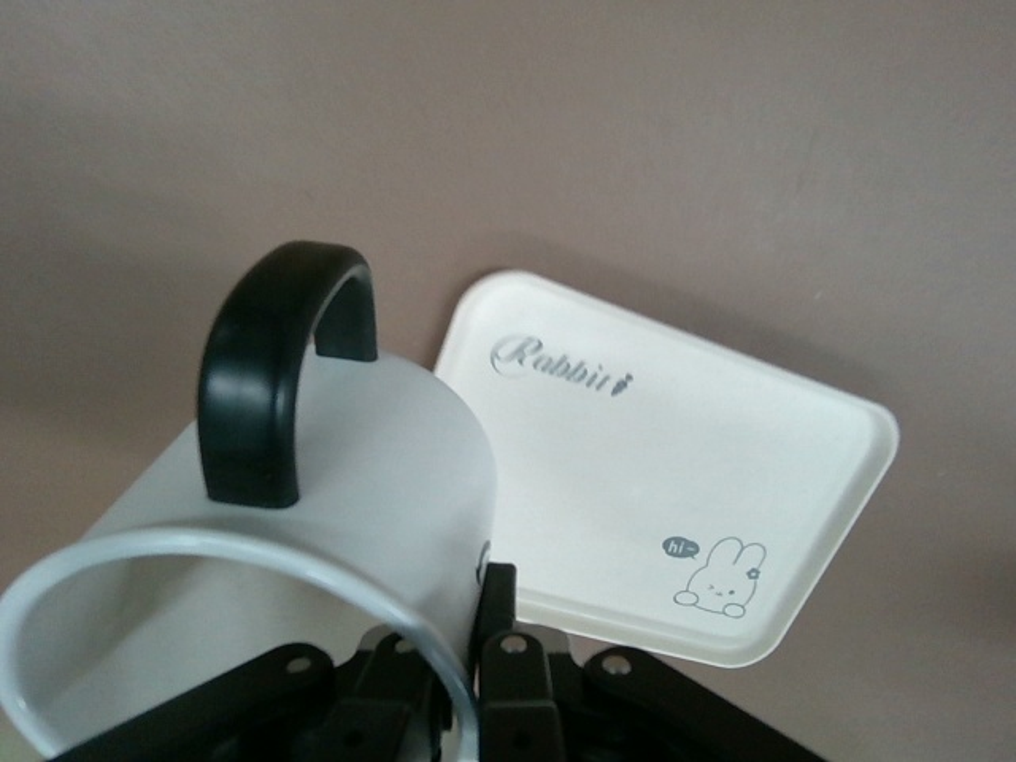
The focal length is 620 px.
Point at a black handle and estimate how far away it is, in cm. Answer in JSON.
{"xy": [270, 381], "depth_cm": 10.0}
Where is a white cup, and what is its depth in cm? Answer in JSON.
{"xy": [319, 507], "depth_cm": 11.0}
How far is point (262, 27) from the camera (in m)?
0.296
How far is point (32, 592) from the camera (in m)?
0.106
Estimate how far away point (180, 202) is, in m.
0.317
